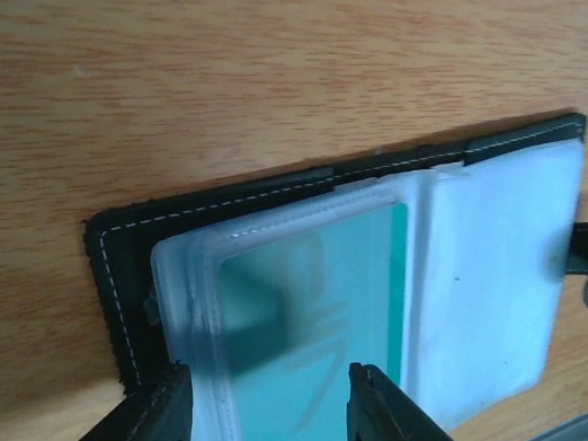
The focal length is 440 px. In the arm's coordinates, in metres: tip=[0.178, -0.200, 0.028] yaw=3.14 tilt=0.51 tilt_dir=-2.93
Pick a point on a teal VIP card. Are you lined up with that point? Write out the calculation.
Teal VIP card: pixel (311, 300)
Spot straight below the gripper: (252, 366)
Offset right in the picture ≈ 0.016 m
Offset up in the picture ≈ 0.013 m
Picture right, in the arm's axes = (cos(yaw), sin(yaw)) = (cos(3.14), sin(3.14)) = (-1.000, 0.002)
Picture up, in the arm's axes = (-sin(yaw), cos(yaw)) = (-0.002, -1.000)
Move = offset right × picture right + offset up × picture up = 0.016 × (-1.000, 0.002) + 0.013 × (-0.002, -1.000) = (-0.016, -0.013) m
Goal = tip + move = (0.178, -0.200) + (-0.016, -0.013) = (0.162, -0.213) m
Distance to move = √((-0.016)² + (-0.013)²) = 0.021 m
Lined up (within 0.02 m)? 0.021 ≥ 0.02, so no
